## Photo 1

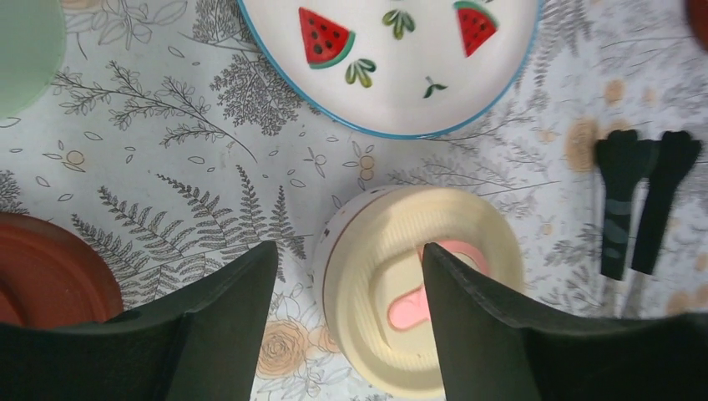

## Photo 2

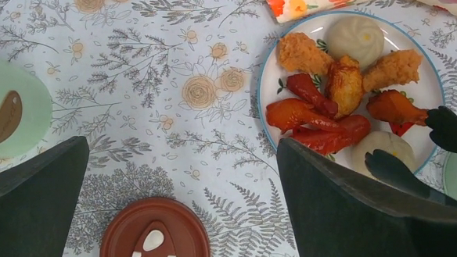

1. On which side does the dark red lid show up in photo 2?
left
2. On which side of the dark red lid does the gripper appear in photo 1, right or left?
right
